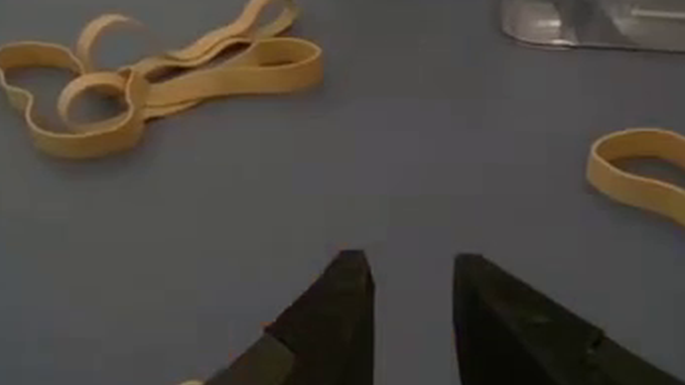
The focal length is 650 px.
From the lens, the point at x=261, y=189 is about 0.306 m away.
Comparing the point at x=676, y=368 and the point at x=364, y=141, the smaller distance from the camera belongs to the point at x=676, y=368.
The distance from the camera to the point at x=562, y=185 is 0.295 m.
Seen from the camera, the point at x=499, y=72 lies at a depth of 0.384 m.
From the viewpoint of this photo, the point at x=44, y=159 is 0.336 m away.
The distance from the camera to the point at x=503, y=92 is 0.364 m.
